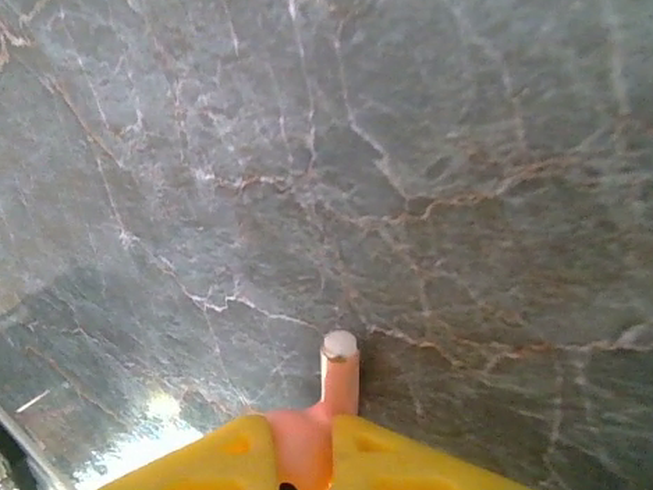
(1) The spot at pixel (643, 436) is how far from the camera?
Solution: 0.066 meters
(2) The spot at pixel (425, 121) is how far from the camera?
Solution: 0.065 meters
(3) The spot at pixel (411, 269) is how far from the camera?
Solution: 0.077 meters
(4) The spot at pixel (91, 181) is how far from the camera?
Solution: 0.124 meters
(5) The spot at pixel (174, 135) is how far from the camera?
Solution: 0.097 meters
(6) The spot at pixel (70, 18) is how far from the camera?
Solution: 0.102 meters
